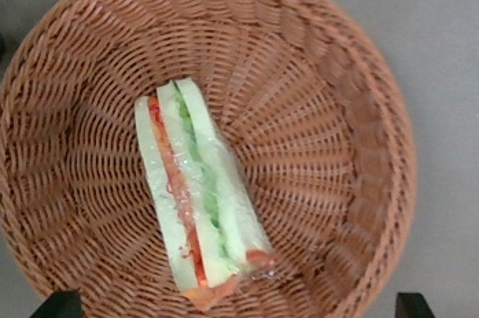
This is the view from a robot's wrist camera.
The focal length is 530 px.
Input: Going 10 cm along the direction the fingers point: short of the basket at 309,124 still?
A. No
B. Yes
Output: B. Yes
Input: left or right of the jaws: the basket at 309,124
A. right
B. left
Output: A. right
